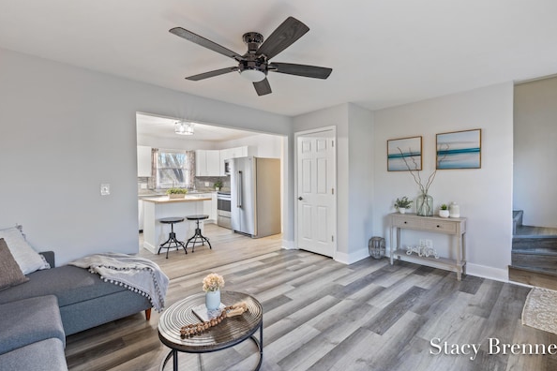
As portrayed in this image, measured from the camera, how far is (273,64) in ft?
6.61

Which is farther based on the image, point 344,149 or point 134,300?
point 344,149

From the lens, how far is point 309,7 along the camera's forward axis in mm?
1742

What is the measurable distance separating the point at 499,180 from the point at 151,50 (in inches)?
168

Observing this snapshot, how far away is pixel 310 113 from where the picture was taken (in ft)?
14.9

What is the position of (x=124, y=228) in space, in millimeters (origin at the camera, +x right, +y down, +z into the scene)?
(-1828, 503, 3026)

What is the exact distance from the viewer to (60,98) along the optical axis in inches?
103

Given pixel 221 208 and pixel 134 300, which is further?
pixel 221 208

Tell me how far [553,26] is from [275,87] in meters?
2.55

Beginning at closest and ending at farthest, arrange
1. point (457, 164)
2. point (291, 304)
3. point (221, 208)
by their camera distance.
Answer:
point (291, 304)
point (457, 164)
point (221, 208)

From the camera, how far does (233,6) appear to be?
1.73 meters

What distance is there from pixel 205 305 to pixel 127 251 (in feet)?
5.74

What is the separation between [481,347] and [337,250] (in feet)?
7.37

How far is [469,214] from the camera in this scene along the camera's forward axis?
3.53 metres

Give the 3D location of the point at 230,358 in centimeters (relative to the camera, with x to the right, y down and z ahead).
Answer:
(-37, 131, 194)

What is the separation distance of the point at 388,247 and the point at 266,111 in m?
3.14

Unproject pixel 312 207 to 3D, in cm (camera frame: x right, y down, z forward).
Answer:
(61, 39, 458)

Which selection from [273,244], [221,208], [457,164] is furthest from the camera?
[221,208]

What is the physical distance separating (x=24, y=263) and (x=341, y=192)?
377cm

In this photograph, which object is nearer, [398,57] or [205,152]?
[398,57]

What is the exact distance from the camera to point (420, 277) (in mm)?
3431

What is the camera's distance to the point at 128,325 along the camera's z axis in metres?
2.38

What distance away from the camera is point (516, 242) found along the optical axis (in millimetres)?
3511
